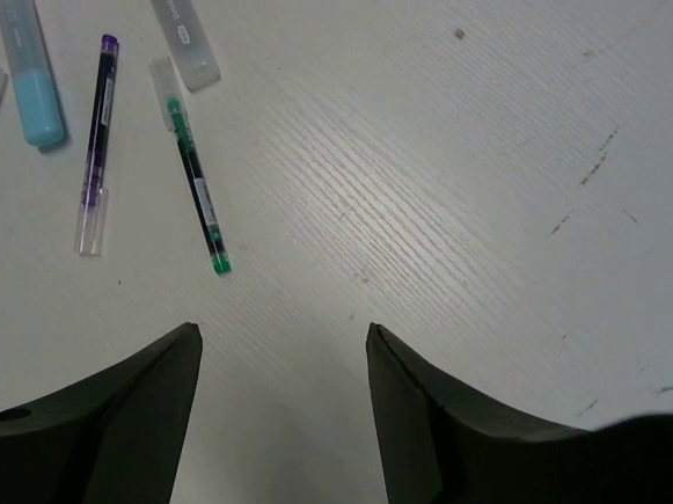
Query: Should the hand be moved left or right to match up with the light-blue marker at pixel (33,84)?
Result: Left.
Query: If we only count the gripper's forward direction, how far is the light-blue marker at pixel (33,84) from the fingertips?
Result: 19.4 centimetres.
